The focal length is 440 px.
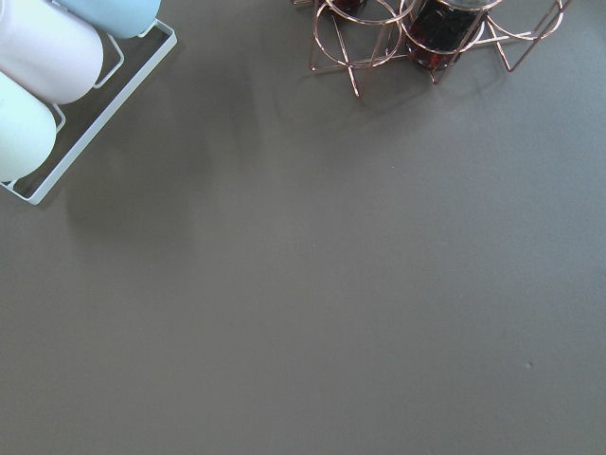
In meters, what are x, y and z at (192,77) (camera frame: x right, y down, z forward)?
(-0.118, -0.163, 0.471)

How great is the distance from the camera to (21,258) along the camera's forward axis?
413 millimetres

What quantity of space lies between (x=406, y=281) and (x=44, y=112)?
1.140 ft

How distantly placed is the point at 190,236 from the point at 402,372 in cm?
23.7

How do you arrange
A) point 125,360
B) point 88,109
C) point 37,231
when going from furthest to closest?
point 88,109 > point 37,231 > point 125,360

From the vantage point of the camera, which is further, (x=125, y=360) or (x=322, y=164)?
(x=322, y=164)

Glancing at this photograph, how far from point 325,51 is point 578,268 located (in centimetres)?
34.7

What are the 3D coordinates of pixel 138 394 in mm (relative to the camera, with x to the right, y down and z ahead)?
(-145, 145, 388)

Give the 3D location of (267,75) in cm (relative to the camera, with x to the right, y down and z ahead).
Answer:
(-3.9, -16.7, 47.7)

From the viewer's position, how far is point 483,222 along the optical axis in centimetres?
44.8

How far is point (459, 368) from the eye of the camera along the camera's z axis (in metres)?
0.41

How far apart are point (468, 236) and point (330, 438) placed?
0.764 feet

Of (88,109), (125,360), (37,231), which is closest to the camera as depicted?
(125,360)

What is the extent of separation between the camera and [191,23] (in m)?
0.49

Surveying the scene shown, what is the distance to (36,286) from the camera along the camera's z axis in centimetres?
40.7

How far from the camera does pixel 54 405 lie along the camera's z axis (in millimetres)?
382

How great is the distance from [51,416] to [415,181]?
1.318 feet

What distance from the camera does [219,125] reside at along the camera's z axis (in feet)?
1.51

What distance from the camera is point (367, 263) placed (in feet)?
1.41

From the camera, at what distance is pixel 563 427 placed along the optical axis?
0.40 m

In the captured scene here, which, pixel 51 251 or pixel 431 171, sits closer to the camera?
pixel 51 251

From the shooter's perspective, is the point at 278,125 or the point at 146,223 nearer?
the point at 146,223

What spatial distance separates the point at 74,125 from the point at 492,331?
458 millimetres
